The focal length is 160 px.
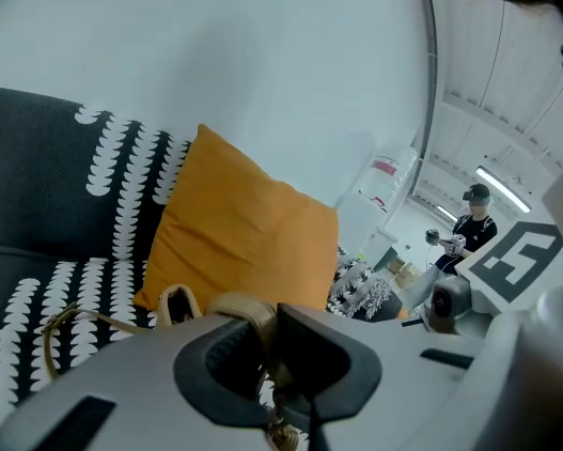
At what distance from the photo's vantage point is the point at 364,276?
559mm

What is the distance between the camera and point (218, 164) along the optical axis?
29.6cm

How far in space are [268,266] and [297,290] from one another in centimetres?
11.1

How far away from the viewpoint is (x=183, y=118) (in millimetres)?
316

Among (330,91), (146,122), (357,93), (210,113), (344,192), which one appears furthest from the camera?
(344,192)

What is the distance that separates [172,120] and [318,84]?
21.11 inches

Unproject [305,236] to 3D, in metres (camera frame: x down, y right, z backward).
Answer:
(0.030, 0.063, -0.427)

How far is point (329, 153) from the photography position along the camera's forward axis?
2.587 feet

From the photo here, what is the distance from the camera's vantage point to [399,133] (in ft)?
4.370

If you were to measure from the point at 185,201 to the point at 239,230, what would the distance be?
115 millimetres

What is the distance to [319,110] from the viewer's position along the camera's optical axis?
584mm

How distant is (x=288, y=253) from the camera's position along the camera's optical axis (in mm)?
376

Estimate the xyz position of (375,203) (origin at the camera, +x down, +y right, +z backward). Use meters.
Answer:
(-0.151, 0.648, -1.028)

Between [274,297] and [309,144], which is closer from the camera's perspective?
[274,297]

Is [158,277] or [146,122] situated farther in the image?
[146,122]

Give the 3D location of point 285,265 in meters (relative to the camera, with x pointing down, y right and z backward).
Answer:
(0.092, 0.010, -0.365)

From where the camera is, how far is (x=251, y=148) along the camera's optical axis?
0.495 metres

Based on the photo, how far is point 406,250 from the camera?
516.5 centimetres

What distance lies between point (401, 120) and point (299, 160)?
1.409 m

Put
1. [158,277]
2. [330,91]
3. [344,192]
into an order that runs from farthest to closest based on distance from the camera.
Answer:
[344,192], [330,91], [158,277]

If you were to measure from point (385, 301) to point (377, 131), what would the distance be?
1149 millimetres

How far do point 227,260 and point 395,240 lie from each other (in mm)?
2128
